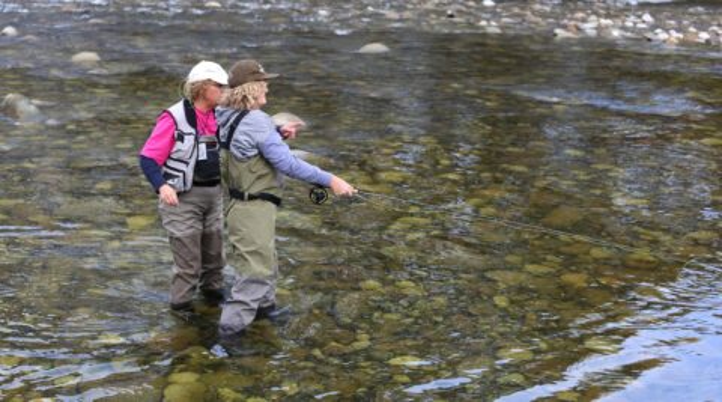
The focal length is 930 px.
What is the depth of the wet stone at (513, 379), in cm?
552.3
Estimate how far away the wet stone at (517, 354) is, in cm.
586.9
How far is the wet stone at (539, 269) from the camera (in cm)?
737.5
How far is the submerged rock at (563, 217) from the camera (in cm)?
860.2
